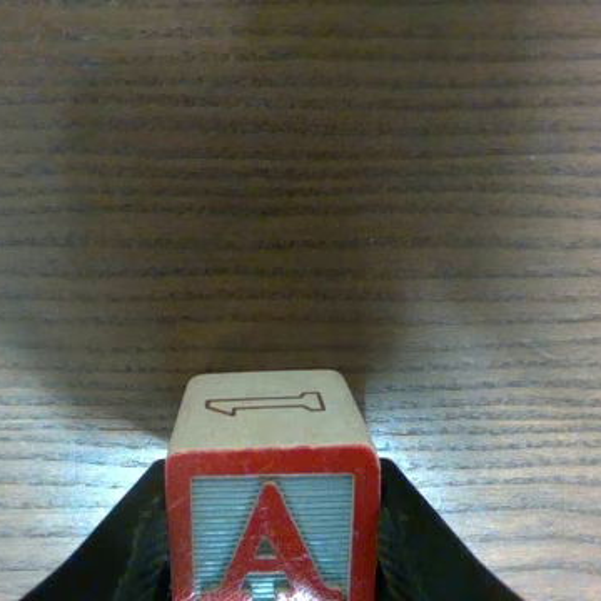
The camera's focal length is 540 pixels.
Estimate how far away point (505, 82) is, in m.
0.09
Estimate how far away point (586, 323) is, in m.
0.10
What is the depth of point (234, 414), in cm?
8.5
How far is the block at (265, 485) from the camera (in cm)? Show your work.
Real size ≈ 3.0 cm
Edges: (166, 485), (379, 485)
Size in the image = 379 - 166 = 213 px
Distance from the camera = focal length × real size / size in the image = 540 × 3.0 / 213 = 7.6 cm
